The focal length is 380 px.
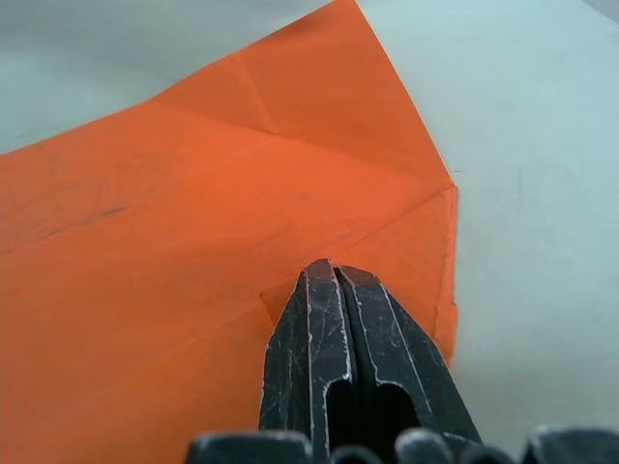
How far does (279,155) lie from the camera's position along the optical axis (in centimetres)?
12.8

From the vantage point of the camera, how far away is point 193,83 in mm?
143

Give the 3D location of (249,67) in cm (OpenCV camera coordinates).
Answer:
(-2.3, -6.2, 14.4)

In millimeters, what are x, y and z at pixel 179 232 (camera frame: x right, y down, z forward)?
(-39, 1, 114)

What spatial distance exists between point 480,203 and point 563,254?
2.9 centimetres

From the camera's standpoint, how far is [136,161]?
0.408ft

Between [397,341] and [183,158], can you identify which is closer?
[397,341]

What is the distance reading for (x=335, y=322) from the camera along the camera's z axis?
6.7 centimetres

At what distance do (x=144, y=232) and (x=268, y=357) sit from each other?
67 mm

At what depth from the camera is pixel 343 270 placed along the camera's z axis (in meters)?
0.084

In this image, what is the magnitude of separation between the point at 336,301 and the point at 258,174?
0.212 feet

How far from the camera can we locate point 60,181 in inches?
4.76

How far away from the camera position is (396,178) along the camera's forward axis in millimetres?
122

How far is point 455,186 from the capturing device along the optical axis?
0.395 ft

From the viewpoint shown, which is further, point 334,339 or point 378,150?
point 378,150

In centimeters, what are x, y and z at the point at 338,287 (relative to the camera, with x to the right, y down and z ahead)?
(0.6, 1.2, 7.8)

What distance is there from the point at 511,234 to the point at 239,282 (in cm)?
8.6

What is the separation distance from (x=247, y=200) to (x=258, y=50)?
0.067m

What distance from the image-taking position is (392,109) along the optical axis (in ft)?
0.448

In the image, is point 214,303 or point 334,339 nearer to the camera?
point 334,339
